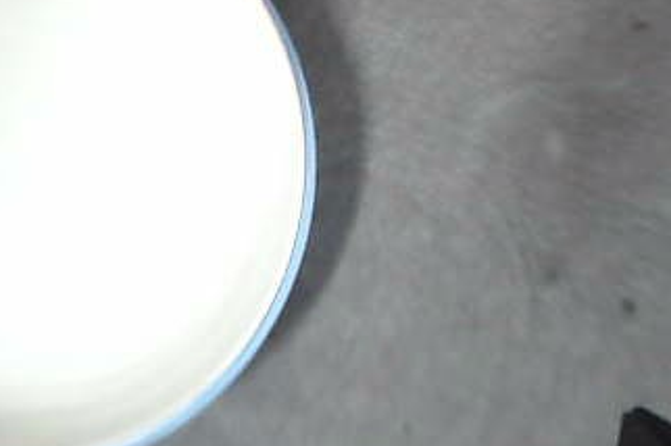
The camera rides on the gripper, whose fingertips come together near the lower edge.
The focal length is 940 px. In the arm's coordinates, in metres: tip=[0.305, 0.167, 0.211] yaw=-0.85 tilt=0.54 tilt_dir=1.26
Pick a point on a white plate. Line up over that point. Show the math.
White plate: at (7, 144)
Spot straight below the gripper: (441, 358)
Error right in the image ≈ -0.145 m
Error up in the image ≈ 0.069 m
Image right, in the arm's axes = (cos(yaw), sin(yaw)) = (cos(-0.85), sin(-0.85)) = (0.660, -0.751)
Image up, in the arm's axes = (-sin(yaw), cos(yaw)) = (0.751, 0.660)
Move = error right * image right + error up * image up = -0.145 * (0.660, -0.751) + 0.069 * (0.751, 0.660) = (-0.044, 0.154) m
Target = tip + move = (0.305, 0.167) + (-0.044, 0.154) = (0.261, 0.321) m
Length of the move = sqrt((-0.044)^2 + 0.154^2) = 0.160 m
Lined up before moving (within 0.02 m)? 0.160 >= 0.02, so no
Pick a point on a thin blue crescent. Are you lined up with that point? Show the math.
Thin blue crescent: at (311, 167)
Spot straight below the gripper: (441, 358)
Error right in the image ≈ -0.037 m
Error up in the image ≈ 0.059 m
Image right, in the arm's axes = (cos(yaw), sin(yaw)) = (cos(-0.85), sin(-0.85)) = (0.660, -0.751)
Image up, in the arm's axes = (-sin(yaw), cos(yaw)) = (0.751, 0.660)
Move = error right * image right + error up * image up = -0.037 * (0.660, -0.751) + 0.059 * (0.751, 0.660) = (0.020, 0.067) m
Target = tip + move = (0.305, 0.167) + (0.020, 0.067) = (0.325, 0.234) m
Length of the move = sqrt(0.020^2 + 0.067^2) = 0.070 m
Lined up (within 0.02 m)? 0.070 >= 0.02, so no
